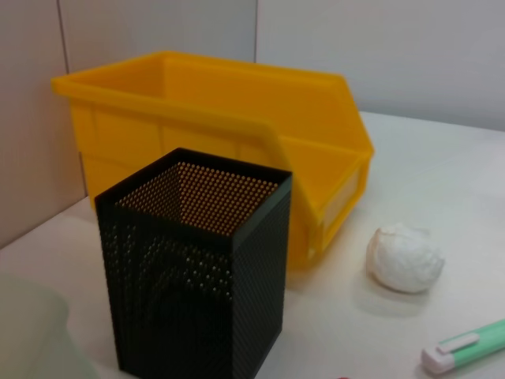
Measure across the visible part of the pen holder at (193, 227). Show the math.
Real size ≈ 9.7 cm
Opposite edges: (104, 264), (286, 264)
Apparent size = 286 - 104 = 182 px
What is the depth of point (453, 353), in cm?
27.1
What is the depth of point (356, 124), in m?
0.400
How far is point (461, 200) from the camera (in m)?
0.466
